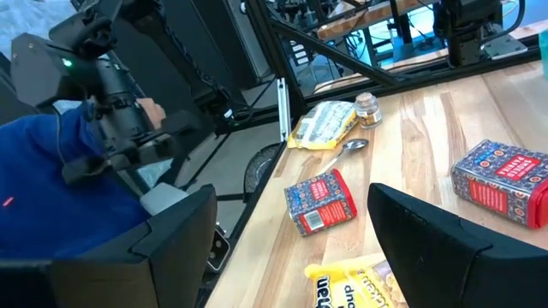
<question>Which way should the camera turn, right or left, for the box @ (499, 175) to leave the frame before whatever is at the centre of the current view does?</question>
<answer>Left</answer>
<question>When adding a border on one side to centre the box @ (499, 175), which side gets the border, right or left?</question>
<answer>Right</answer>
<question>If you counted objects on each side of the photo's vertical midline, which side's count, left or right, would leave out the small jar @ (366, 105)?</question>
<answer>Left</answer>
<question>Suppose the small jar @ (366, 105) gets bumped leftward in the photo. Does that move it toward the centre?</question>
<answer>Yes</answer>
